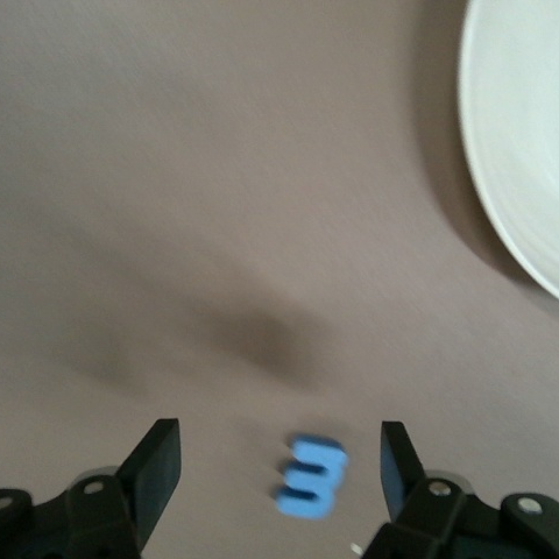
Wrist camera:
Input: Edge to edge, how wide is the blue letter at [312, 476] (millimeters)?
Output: 27
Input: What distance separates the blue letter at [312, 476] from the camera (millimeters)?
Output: 205
